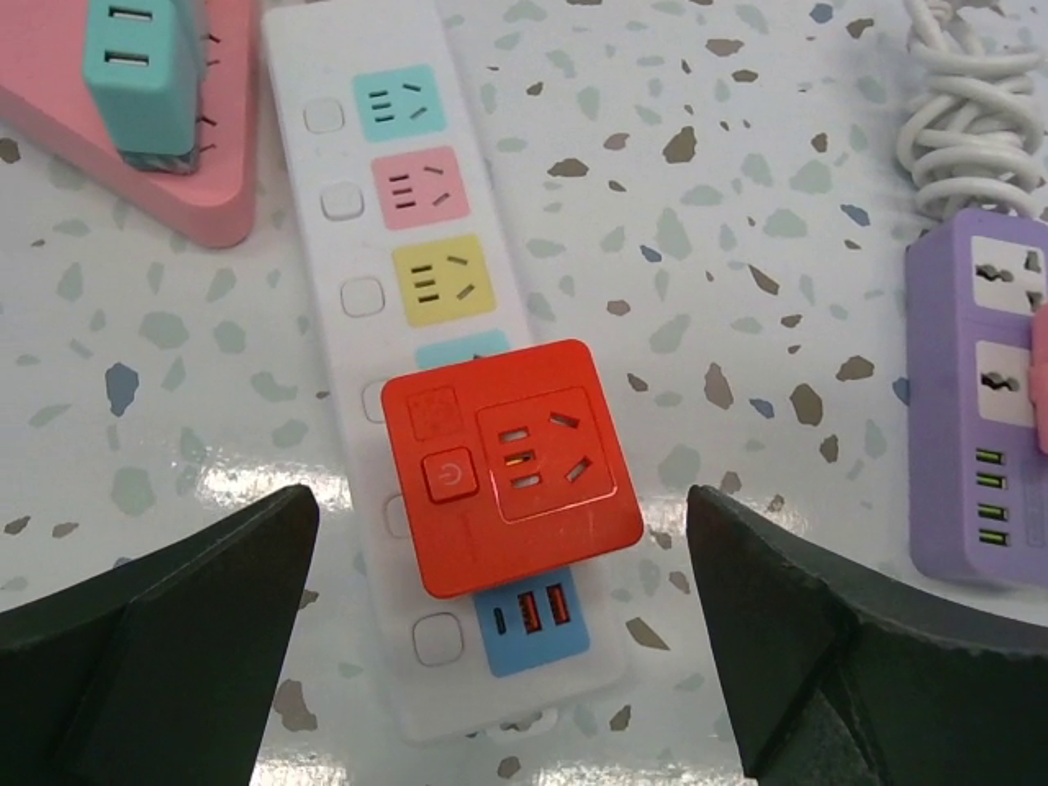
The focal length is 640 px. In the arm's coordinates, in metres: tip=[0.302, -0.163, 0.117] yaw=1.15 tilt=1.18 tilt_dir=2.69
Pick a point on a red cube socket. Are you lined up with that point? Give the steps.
Red cube socket: pixel (508, 454)
Where the gripper would land, going straight down: (496, 513)
Error right in the picture ≈ 0.003 m
Error up in the picture ≈ 0.016 m
Picture right, in the arm's axes = (cos(yaw), sin(yaw)) = (cos(1.15), sin(1.15)) = (0.408, 0.913)
Picture up, in the arm's axes = (-sin(yaw), cos(yaw)) = (-0.913, 0.408)
Move = error right × picture right + error up × picture up = 0.003 × (0.408, 0.913) + 0.016 × (-0.913, 0.408) = (-0.013, 0.009) m
New position = tip + move = (0.302, -0.163) + (-0.013, 0.009) = (0.289, -0.154) m
Length of the move = √((-0.013)² + 0.009²) = 0.016 m
Lined up (within 0.02 m)? 0.016 < 0.02, so yes
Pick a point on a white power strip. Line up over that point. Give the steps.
White power strip: pixel (416, 290)
Where the gripper would land, going straight down: (496, 513)
Error right in the picture ≈ -0.030 m
Error up in the picture ≈ 0.092 m
Picture right, in the arm's axes = (cos(yaw), sin(yaw)) = (cos(1.15), sin(1.15)) = (0.408, 0.913)
Picture up, in the arm's axes = (-sin(yaw), cos(yaw)) = (-0.913, 0.408)
Move = error right × picture right + error up × picture up = -0.030 × (0.408, 0.913) + 0.092 × (-0.913, 0.408) = (-0.096, 0.010) m
New position = tip + move = (0.302, -0.163) + (-0.096, 0.010) = (0.206, -0.153) m
Length of the move = √((-0.096)² + 0.010²) = 0.097 m
Lined up already (within 0.02 m)? 0.097 ≥ 0.02, so no
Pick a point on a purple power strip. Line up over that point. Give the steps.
Purple power strip: pixel (976, 467)
Where the gripper would land, going straight down: (496, 513)
Error right in the picture ≈ 0.186 m
Error up in the picture ≈ 0.030 m
Picture right, in the arm's axes = (cos(yaw), sin(yaw)) = (cos(1.15), sin(1.15)) = (0.408, 0.913)
Picture up, in the arm's axes = (-sin(yaw), cos(yaw)) = (-0.913, 0.408)
Move = error right × picture right + error up × picture up = 0.186 × (0.408, 0.913) + 0.030 × (-0.913, 0.408) = (0.048, 0.182) m
New position = tip + move = (0.302, -0.163) + (0.048, 0.182) = (0.350, 0.019) m
Length of the move = √(0.048² + 0.182²) = 0.188 m
Lined up already (within 0.02 m)? 0.188 ≥ 0.02, so no
